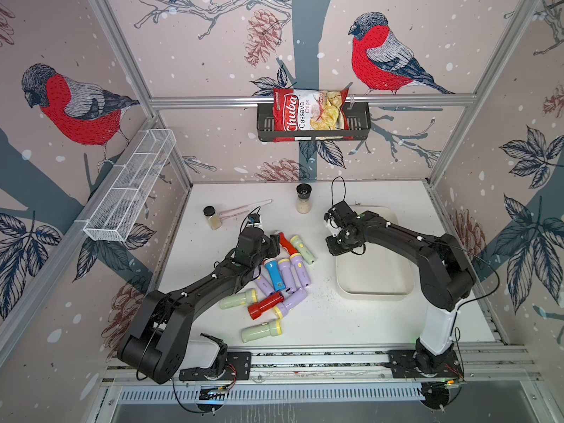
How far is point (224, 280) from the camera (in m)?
0.588
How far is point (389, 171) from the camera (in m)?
1.253
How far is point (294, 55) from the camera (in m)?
0.866
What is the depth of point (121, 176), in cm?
76.5
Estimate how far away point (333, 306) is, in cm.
85.8
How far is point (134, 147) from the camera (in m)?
0.844
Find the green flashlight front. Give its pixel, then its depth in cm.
(274, 327), 78.1 cm
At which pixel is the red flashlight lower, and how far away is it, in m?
(255, 311), 0.817 m
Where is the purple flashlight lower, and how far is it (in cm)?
(290, 301), 83.9 cm
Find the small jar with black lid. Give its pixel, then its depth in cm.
(214, 220), 101.9 cm
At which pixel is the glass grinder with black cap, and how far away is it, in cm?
(304, 205), 108.4 cm
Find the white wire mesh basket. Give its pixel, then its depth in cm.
(135, 172), 83.6 cm
